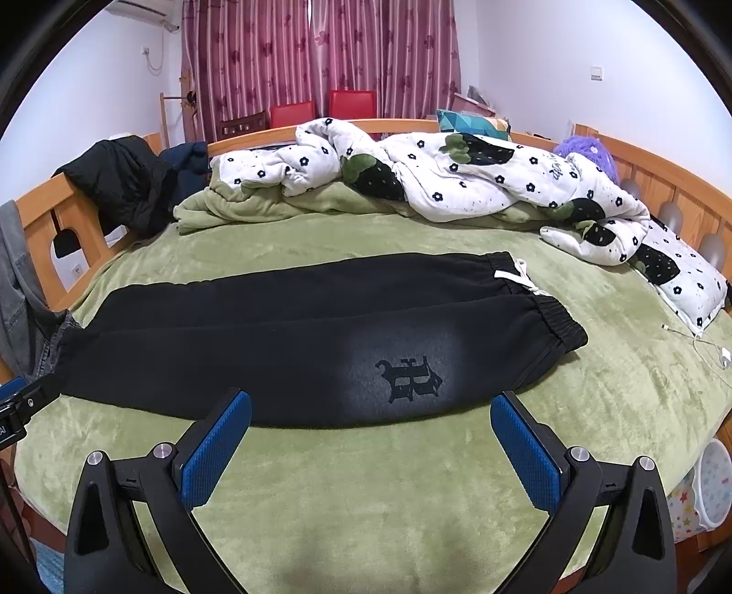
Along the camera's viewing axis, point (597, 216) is 0.54 metres out.
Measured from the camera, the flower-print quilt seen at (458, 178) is 0.67 metres away.
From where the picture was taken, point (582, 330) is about 0.32 metres away.
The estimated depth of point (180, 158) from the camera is 0.79 metres.
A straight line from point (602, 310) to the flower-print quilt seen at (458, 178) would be 0.49 metres long.
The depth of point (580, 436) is 0.25 metres.
